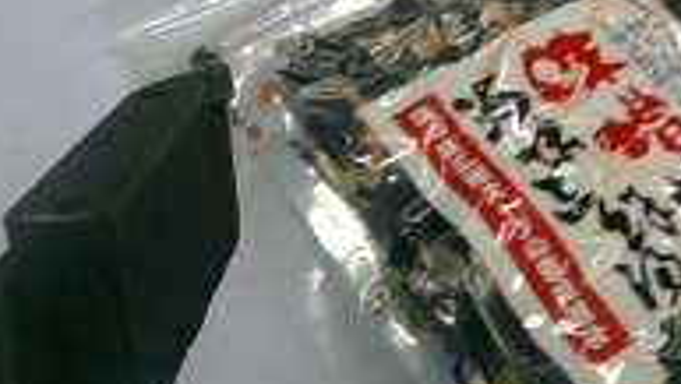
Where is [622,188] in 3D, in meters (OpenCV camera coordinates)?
(0.069, -0.001, 0.179)

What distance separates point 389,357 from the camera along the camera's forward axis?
167 millimetres

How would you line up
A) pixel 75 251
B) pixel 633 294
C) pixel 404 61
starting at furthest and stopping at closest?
pixel 404 61, pixel 633 294, pixel 75 251

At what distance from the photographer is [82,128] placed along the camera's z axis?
0.204 metres

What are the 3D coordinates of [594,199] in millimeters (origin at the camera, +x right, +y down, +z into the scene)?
(61, 2, 178)

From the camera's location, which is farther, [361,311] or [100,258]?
[361,311]

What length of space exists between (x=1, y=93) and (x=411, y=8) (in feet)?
0.360

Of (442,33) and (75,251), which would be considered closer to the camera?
(75,251)

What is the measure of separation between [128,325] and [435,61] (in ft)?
0.456

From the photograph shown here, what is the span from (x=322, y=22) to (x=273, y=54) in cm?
1.8

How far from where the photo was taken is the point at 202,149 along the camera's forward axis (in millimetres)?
98

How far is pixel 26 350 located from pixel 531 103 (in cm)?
14.7

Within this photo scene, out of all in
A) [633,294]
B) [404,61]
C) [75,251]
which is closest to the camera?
[75,251]

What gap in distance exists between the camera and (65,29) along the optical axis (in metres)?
0.221

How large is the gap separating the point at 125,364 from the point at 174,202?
1.9 cm

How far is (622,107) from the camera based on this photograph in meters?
0.193

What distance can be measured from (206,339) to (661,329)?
100 mm

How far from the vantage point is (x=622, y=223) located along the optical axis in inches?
6.84

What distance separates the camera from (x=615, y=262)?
169mm

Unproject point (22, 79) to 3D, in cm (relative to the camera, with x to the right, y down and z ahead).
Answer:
(-8.2, -3.0, 21.2)

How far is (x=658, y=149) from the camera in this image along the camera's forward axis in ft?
0.610

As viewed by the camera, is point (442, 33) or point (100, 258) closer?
point (100, 258)

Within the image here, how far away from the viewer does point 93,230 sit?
7.5 cm
